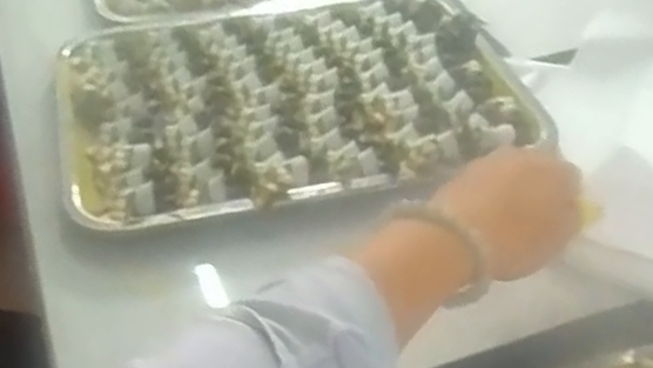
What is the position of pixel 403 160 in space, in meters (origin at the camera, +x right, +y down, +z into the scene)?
(0.053, -0.016, 0.581)

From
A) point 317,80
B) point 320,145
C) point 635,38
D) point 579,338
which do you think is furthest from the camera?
point 635,38

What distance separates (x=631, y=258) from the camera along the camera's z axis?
1.662ft

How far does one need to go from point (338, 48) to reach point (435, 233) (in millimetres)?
347

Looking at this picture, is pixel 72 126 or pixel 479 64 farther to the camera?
pixel 479 64

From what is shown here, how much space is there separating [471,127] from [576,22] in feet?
0.762

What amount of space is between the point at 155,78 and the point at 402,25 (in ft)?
0.723

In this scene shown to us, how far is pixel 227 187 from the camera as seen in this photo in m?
0.566

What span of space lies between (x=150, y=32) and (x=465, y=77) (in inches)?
10.51

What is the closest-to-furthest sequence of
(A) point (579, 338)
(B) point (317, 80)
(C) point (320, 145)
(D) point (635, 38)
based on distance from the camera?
(A) point (579, 338) < (C) point (320, 145) < (B) point (317, 80) < (D) point (635, 38)

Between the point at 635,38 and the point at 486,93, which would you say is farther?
the point at 635,38

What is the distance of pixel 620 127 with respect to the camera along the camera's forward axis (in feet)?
2.107

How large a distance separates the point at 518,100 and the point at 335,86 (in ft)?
0.461

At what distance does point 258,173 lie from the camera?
0.571 m

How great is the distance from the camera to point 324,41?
27.91 inches

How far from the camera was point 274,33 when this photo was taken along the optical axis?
0.719 metres

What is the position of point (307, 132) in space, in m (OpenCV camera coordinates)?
(-0.014, -0.038, 0.611)

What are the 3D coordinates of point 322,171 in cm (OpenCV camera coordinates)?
(-0.3, -0.9, 58.2)

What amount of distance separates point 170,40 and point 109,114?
0.105m

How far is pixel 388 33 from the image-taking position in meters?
0.726

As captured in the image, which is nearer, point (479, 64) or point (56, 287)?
point (56, 287)

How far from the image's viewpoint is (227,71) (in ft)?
2.216

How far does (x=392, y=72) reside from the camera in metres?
0.671
